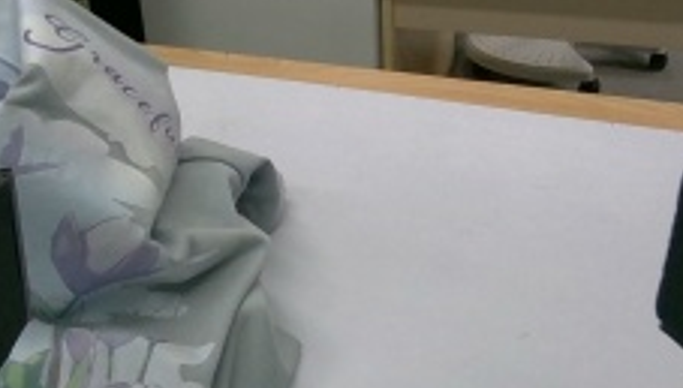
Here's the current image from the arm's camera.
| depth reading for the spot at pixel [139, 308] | 23.2 centimetres. |
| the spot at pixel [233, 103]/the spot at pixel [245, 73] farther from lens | The spot at pixel [245, 73]. |
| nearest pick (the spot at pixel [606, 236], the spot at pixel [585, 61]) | The spot at pixel [606, 236]. |
